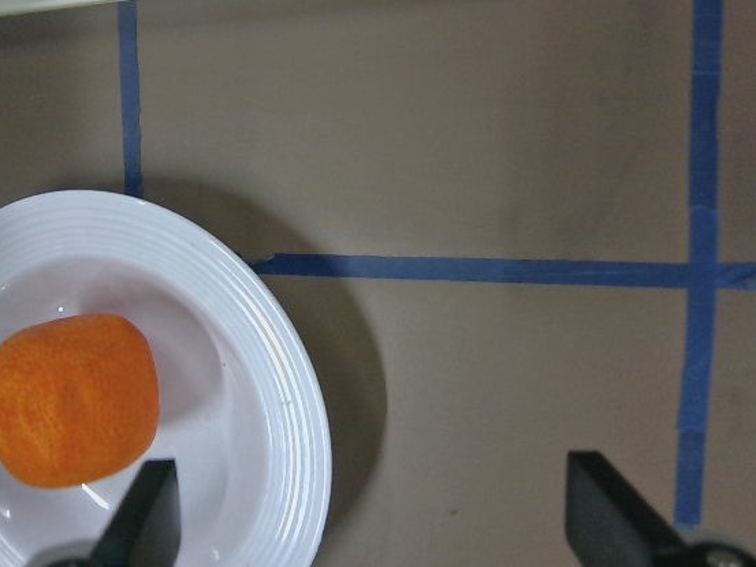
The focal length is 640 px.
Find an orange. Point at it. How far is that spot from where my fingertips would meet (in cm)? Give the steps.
Where the fingertips would meet: pixel (368, 467), depth ≈ 16.0 cm
Orange: pixel (70, 383), depth ≈ 25.2 cm
Forward = object depth − fingertip depth = 25.2 − 16.0 = 9.2 cm
Right of the fingertips ≈ -11.1 cm
Down from the fingertips ≈ 0.0 cm
Distance = √(forward² + right² + down²) = √(9.2² + (-11.1)² + 0.0²) = 14.4 cm
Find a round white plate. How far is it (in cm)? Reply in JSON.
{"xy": [244, 422], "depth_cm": 28.8}
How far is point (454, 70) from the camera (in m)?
0.258
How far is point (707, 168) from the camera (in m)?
0.238
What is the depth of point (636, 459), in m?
0.256
